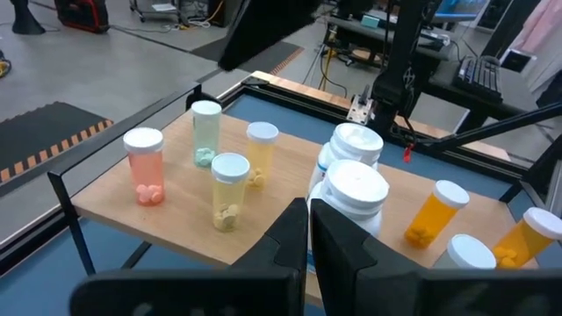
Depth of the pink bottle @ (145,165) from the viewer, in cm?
20.9 centimeters, roughly.
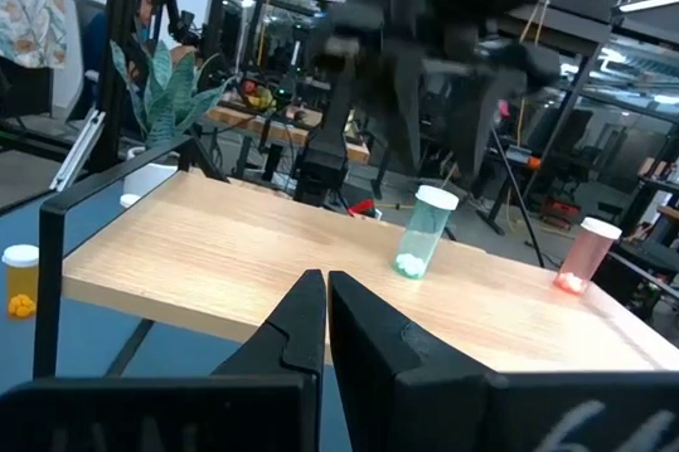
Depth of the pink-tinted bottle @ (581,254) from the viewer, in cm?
33.5 centimeters, roughly.
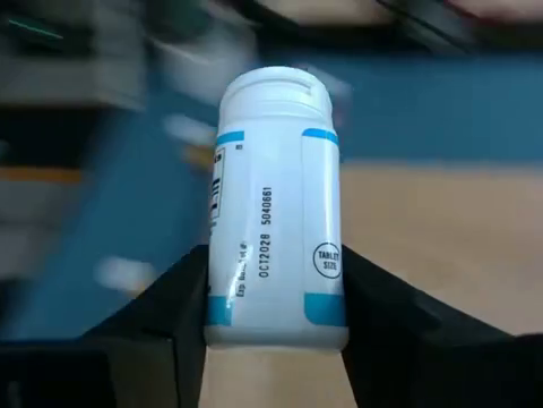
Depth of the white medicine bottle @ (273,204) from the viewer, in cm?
9.3 centimeters, roughly.
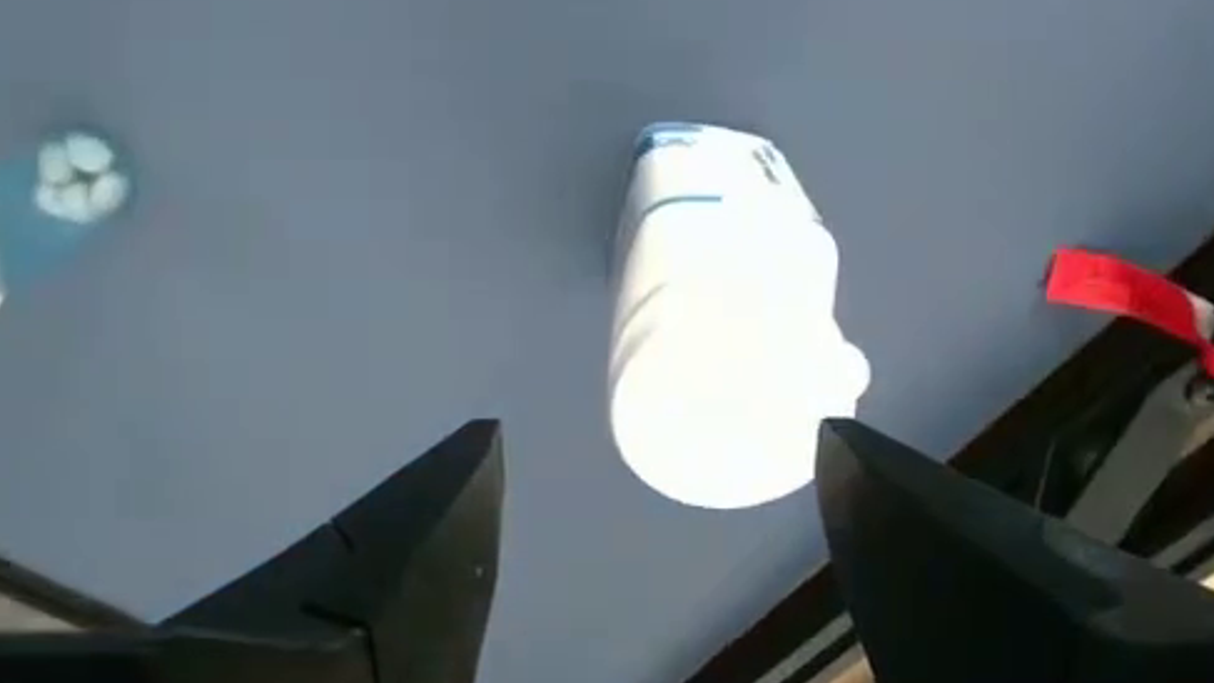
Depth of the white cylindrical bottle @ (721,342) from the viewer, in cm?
12.8 centimeters, roughly.
